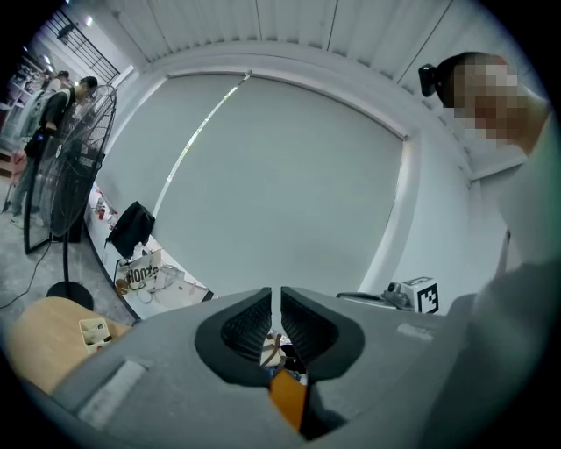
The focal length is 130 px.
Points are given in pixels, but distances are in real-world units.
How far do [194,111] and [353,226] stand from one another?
187.2 cm

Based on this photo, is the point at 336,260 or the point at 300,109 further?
the point at 300,109

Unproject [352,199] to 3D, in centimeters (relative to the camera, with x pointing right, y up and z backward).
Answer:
(51.6, 15.9, -85.2)

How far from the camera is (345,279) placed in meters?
0.80

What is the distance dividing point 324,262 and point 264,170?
75.9 cm

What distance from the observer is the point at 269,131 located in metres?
0.94

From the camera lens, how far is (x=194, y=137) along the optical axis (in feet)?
3.23

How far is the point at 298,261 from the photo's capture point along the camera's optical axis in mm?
833

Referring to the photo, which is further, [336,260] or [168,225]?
[168,225]

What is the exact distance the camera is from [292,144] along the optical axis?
0.92 meters

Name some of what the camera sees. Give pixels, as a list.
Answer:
- wooden counter [39, 344]
- standing fan [84, 157]
- black bag [132, 231]
- white printed bag [138, 277]
- small container [94, 331]

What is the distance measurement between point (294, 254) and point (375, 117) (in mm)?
1455

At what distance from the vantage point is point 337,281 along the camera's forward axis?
31.64 inches

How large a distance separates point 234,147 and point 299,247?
35.66 inches

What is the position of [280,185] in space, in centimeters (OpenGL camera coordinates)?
(0.6, 25.2, -89.0)

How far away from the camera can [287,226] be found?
85.9 centimetres

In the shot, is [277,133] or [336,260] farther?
[277,133]

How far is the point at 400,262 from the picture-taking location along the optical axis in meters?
0.58
